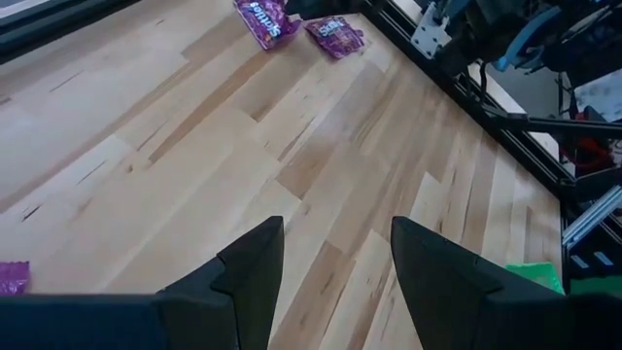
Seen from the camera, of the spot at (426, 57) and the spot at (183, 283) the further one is the spot at (426, 57).
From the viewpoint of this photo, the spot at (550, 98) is 3100 millimetres away.
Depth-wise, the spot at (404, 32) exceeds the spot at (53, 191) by 315 millimetres.
